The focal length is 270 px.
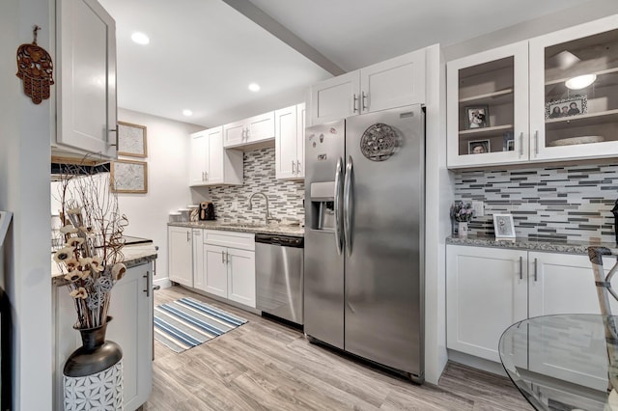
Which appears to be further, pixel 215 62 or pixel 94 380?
pixel 215 62

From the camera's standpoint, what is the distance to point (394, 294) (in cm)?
189

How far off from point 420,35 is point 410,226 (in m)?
1.59

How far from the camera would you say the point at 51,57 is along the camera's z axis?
1167 mm

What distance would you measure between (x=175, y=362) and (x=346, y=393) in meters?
1.33

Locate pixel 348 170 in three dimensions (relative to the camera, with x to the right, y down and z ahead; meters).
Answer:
(0.29, -0.26, 2.04)

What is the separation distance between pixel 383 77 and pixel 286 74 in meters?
1.08

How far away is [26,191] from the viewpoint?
1.01 meters

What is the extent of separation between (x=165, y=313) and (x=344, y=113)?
9.26ft

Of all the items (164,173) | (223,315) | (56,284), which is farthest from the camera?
(164,173)

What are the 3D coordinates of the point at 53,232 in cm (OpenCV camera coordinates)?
(-195, 21, 208)

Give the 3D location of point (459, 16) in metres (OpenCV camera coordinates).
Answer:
(1.10, -1.39, 2.00)

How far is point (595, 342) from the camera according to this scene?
43.5 inches

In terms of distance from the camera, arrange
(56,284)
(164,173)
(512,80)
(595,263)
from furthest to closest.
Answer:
1. (164,173)
2. (512,80)
3. (56,284)
4. (595,263)

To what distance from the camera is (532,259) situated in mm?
1751

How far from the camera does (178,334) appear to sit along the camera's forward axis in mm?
2555

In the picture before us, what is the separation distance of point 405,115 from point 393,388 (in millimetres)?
1828

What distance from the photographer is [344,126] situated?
2.13 meters

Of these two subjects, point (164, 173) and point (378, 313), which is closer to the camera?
point (378, 313)

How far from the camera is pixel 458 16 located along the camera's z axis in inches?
78.9

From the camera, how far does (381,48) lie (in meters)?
2.42

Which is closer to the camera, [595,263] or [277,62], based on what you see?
[595,263]

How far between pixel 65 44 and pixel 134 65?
1.48 metres
